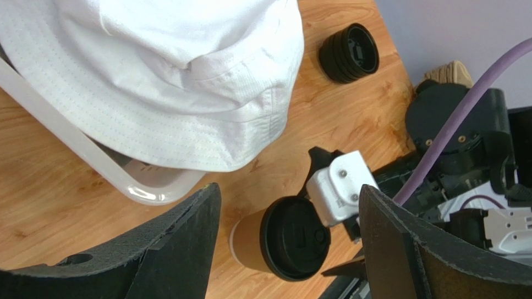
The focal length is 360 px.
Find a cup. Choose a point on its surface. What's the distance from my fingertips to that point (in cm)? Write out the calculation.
Where the fingertips would meet: pixel (289, 194), depth ≈ 14.9 cm
Cup: pixel (279, 236), depth ≈ 35.6 cm
Ahead = object depth - fingertip depth = 35.6 - 14.9 = 20.7 cm
Right of the fingertips ≈ -1.1 cm
Down from the fingertips ≈ 6.9 cm
Straight-line distance = √(ahead² + right² + down²) = √(20.7² + (-1.1)² + 6.9²) = 21.8 cm
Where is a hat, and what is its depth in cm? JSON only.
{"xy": [150, 34], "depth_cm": 22.5}
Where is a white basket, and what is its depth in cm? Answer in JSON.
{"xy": [143, 181], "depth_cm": 29.0}
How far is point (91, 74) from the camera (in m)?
0.272
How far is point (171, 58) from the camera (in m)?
0.237
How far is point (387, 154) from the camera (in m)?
0.689
